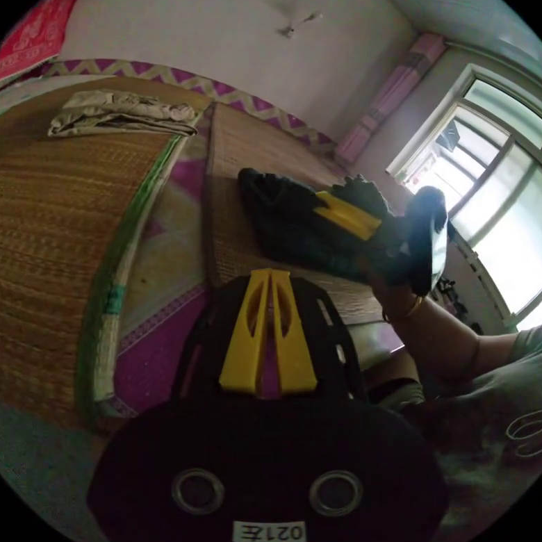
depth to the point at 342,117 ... 1.394 m
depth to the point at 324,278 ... 0.312 m
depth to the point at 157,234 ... 0.212 m
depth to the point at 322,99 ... 1.252 m
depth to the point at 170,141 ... 0.325 m
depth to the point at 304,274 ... 0.294 m
